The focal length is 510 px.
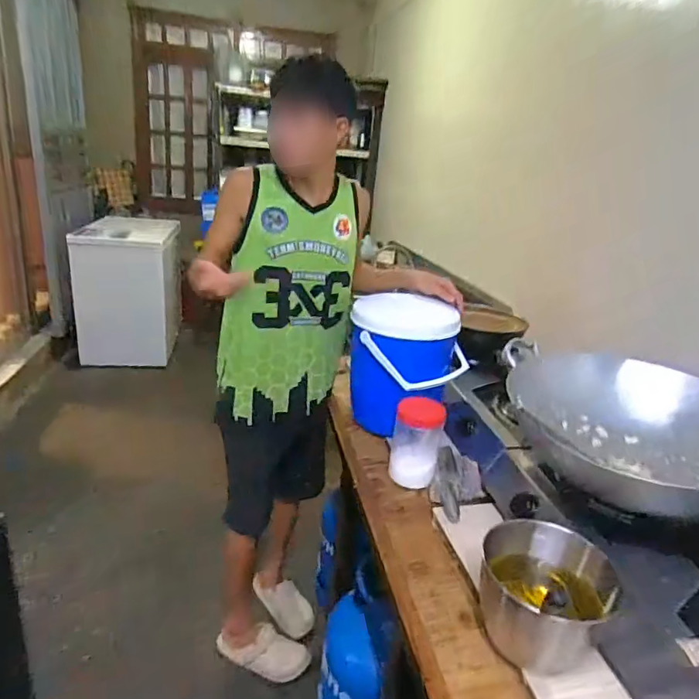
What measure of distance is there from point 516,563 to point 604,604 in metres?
0.130

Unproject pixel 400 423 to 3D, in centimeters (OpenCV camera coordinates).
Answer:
(11.4, 16.4, 113.9)

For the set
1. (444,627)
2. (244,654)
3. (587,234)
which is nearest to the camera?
(444,627)

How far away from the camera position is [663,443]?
1076 mm

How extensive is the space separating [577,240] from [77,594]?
99.73 inches

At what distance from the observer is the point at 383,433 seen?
1242mm

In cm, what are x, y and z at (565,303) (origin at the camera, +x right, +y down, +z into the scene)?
(89.7, -19.1, 213.4)

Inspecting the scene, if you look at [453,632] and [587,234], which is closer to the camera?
[453,632]

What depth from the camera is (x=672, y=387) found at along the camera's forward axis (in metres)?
1.056

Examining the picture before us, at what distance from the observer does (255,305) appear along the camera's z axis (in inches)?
49.71

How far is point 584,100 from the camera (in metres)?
1.913

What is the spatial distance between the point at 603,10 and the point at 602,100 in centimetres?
27.4

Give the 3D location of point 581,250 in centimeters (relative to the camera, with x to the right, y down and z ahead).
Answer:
(91.8, -39.3, 203.3)

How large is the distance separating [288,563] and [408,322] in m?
0.979

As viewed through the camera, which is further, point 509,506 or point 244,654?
point 244,654

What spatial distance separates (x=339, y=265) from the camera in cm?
135.0

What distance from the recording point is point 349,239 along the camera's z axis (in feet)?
4.295

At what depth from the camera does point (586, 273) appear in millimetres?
2012

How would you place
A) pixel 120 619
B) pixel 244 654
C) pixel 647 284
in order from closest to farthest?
1. pixel 244 654
2. pixel 647 284
3. pixel 120 619

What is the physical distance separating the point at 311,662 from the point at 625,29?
7.278ft

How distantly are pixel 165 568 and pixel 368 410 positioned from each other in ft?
5.433

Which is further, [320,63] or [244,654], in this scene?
[244,654]

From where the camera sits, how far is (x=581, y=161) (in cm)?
201.3
